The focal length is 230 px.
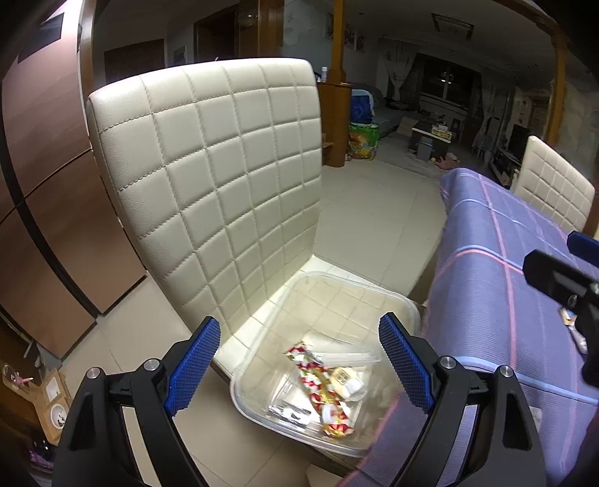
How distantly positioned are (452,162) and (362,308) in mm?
3606

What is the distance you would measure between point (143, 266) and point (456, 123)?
647.9 centimetres

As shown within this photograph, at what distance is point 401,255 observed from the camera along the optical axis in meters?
1.35

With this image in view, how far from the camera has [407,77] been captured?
12.773ft

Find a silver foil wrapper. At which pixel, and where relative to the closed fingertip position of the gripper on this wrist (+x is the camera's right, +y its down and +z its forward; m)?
(292, 407), offset (-0.012, 0.237, 0.214)

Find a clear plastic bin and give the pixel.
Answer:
(408, 304)

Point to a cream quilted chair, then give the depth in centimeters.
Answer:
(210,169), 27.5 centimeters

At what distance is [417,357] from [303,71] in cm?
44.8

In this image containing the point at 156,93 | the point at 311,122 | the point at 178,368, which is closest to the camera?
the point at 178,368

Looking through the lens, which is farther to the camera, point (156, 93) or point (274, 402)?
point (274, 402)

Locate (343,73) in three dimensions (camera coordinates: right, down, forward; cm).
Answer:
(41.7, -170.1, 164.0)

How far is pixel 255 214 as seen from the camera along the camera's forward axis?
1.264ft

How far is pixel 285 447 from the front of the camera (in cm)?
61.3

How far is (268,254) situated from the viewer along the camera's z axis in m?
0.47

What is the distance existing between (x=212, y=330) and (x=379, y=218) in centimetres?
166.5

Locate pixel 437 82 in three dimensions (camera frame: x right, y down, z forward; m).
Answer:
(3.341, -4.143, 3.611)

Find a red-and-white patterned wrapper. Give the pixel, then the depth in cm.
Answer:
(318, 382), 37.1 cm

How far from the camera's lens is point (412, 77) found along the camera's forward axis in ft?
12.56

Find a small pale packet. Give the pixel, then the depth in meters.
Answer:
(348, 380), 0.371 meters

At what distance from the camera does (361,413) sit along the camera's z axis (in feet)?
1.13

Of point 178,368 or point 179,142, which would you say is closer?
point 178,368

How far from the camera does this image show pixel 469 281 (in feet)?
0.69
